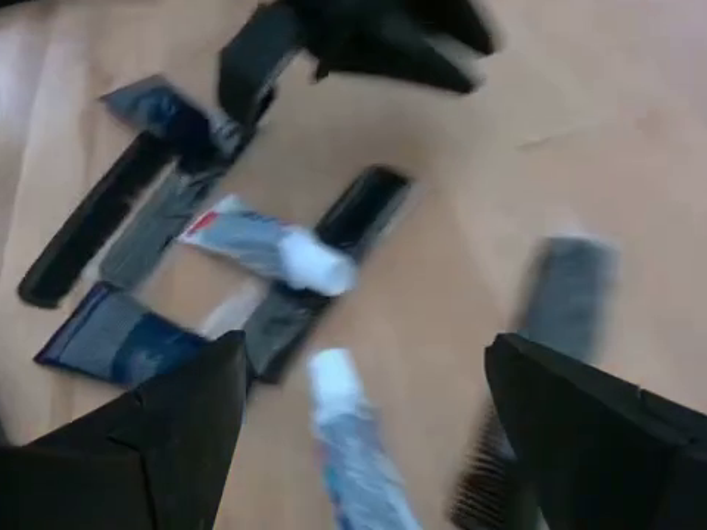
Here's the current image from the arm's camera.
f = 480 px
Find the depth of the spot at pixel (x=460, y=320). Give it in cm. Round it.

Approx. 21 cm

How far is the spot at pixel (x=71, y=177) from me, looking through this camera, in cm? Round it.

Approx. 28 cm

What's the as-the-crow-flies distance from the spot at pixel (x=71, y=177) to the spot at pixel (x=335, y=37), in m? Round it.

Approx. 0.18 m

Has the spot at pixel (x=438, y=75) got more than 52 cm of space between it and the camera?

No

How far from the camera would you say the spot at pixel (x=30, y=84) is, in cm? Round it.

Approx. 34 cm

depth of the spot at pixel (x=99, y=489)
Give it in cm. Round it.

Approx. 5 cm

